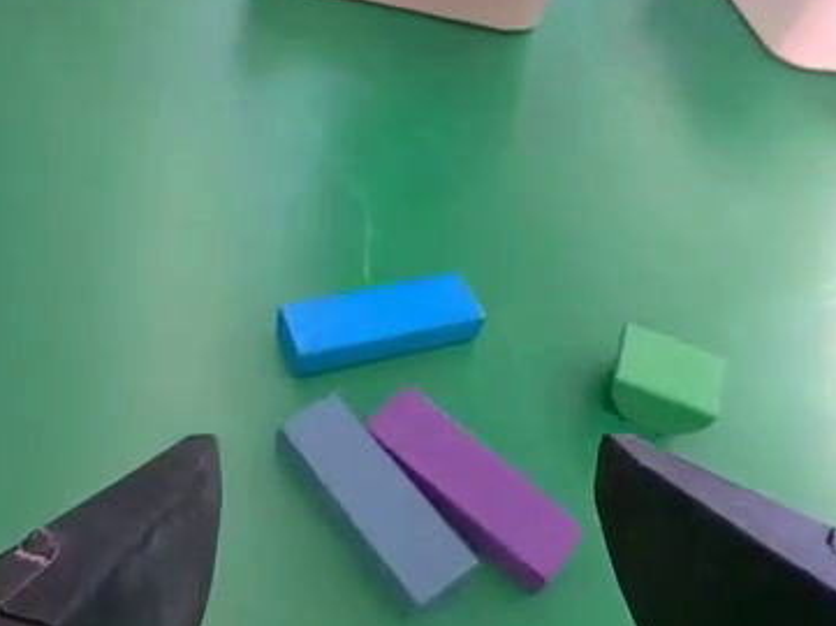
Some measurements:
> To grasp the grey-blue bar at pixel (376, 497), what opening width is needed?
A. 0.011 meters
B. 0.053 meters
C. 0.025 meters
C
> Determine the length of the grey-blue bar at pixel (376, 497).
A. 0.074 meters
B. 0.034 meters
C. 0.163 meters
A
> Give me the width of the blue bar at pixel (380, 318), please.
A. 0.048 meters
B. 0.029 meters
B
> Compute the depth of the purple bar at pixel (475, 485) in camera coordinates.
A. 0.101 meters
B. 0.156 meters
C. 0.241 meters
C
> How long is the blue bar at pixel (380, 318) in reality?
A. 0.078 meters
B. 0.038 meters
A
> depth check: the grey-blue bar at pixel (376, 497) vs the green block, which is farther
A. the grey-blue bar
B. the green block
B
